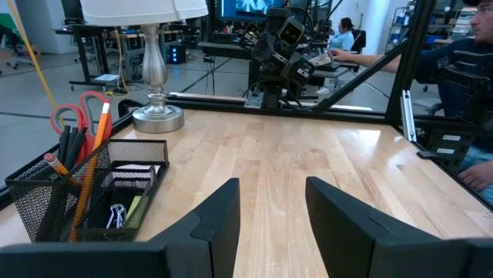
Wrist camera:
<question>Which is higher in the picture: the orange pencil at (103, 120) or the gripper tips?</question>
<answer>In the picture, the orange pencil at (103, 120) appears higher than the gripper tips.</answer>
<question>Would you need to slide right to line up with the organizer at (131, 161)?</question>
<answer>no</answer>
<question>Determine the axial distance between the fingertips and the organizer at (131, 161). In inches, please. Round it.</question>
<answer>About 12 inches, forward only.</answer>
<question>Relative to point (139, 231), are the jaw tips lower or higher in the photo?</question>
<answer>In the photo, the jaw tips appear higher than point (139, 231).</answer>
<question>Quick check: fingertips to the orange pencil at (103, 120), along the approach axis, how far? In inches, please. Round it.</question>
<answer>Around 8 inches to go.</answer>
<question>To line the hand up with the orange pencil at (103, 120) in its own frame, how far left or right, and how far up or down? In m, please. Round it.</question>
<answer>Go 0.20 metres to the left and 0.03 metres down.</answer>
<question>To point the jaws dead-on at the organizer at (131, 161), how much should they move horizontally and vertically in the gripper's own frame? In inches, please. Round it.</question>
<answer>Aligning the claw with the organizer at (131, 161) in the tool frame takes 9 inches to the left and 5 inches down.</answer>
